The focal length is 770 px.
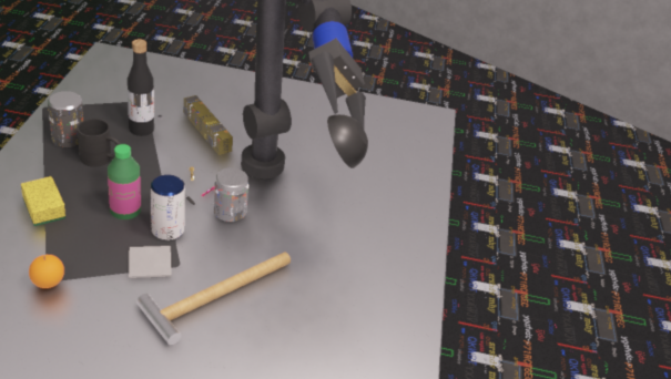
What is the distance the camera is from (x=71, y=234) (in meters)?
1.51

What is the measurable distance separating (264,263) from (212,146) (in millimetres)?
419

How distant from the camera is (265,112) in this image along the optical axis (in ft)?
5.39

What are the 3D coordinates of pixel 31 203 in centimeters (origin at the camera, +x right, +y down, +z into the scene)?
(-60.5, 2.8, 150.7)

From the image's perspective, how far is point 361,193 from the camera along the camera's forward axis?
1737 mm

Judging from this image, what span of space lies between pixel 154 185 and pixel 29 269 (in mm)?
275

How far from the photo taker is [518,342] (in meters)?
2.40

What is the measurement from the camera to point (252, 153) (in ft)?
5.66

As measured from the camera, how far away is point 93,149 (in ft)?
5.42

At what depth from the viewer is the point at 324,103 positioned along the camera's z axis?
200.9 centimetres

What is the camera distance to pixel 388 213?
169.6 centimetres

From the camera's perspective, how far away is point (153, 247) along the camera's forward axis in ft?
4.94

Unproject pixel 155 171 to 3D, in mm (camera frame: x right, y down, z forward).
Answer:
(-400, -41, 1698)

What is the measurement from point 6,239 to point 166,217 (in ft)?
1.04

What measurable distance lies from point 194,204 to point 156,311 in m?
0.33

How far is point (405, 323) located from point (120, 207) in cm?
60.9

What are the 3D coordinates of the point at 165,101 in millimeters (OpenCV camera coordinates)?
(-428, -222, 1923)

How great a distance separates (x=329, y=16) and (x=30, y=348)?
821 millimetres
